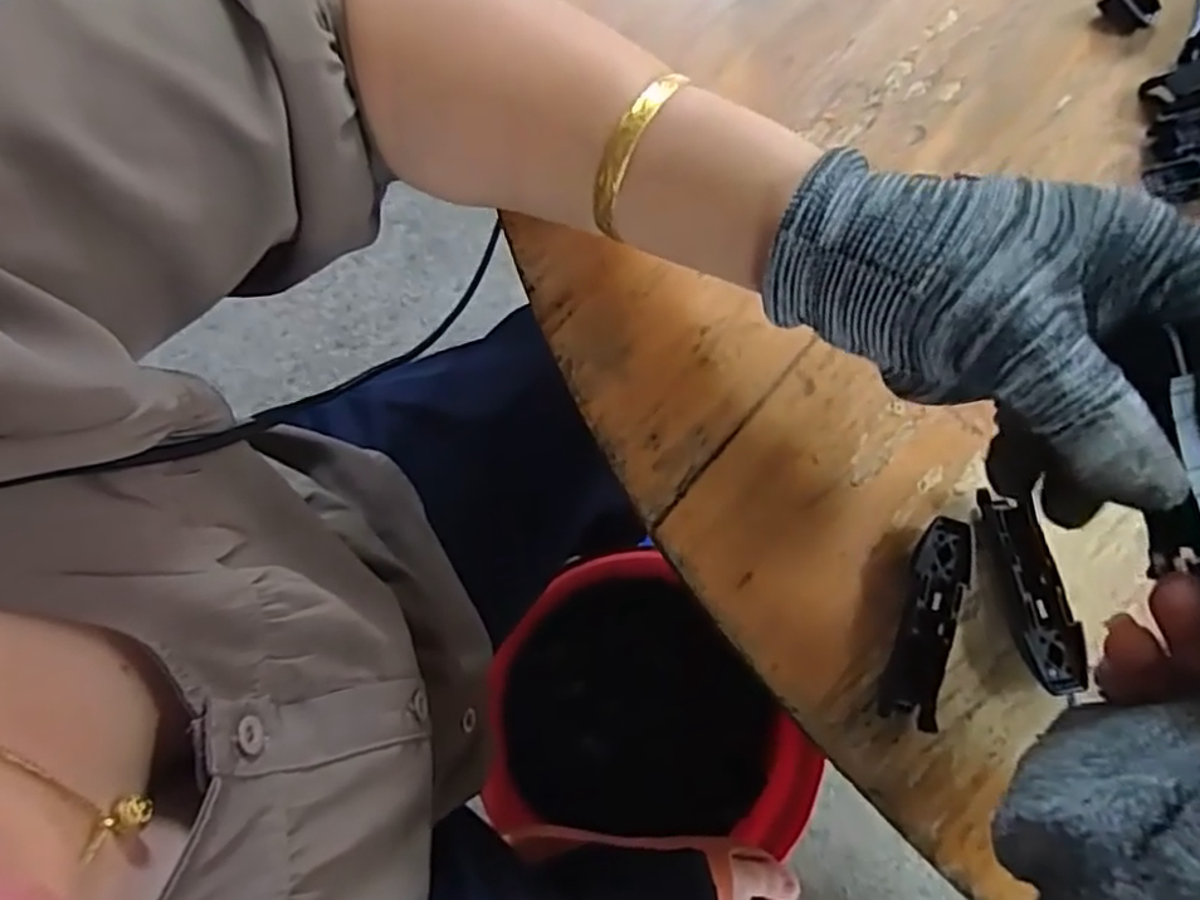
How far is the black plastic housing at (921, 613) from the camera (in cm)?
26.5
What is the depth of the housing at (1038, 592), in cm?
26.7
